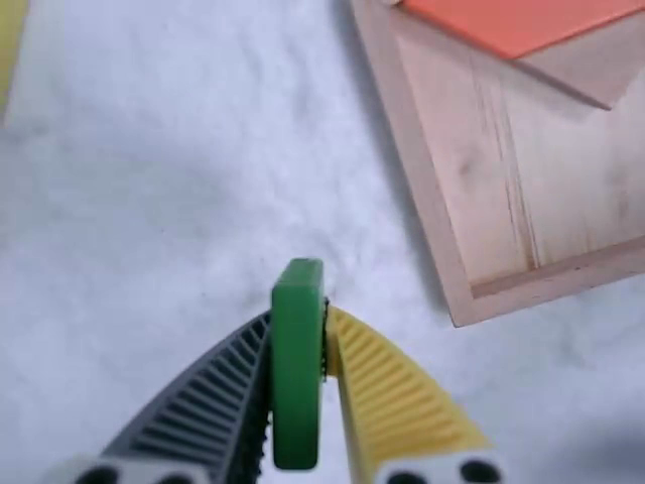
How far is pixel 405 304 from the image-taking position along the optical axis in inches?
7.04

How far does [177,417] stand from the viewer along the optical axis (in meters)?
0.085

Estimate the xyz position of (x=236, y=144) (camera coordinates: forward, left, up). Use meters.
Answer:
(0.156, 0.030, 0.033)

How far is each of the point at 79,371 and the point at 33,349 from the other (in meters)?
0.020

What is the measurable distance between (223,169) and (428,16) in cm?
8.1

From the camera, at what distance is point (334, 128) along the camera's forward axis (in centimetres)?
15.3

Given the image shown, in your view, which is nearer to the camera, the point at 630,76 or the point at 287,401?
the point at 287,401

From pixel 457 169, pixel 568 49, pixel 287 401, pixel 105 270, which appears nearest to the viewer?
pixel 287 401

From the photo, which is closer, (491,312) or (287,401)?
(287,401)

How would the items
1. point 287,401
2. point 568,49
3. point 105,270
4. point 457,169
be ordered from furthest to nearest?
point 105,270 → point 457,169 → point 568,49 → point 287,401

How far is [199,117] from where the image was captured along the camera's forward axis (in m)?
0.153

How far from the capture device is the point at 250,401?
92mm

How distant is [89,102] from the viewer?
152mm

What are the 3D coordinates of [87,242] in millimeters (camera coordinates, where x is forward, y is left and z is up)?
(172, 89, 0)

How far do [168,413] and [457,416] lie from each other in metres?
0.054

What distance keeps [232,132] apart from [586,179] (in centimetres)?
12.1

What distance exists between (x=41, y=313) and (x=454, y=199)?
0.167m

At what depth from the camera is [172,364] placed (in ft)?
0.632

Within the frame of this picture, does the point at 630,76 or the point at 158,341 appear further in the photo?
the point at 158,341

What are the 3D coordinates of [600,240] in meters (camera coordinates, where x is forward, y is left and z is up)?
(0.165, -0.100, 0.000)

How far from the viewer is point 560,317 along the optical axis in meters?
0.180

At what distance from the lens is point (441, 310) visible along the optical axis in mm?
179

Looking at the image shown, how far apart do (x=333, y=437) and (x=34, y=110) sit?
175mm
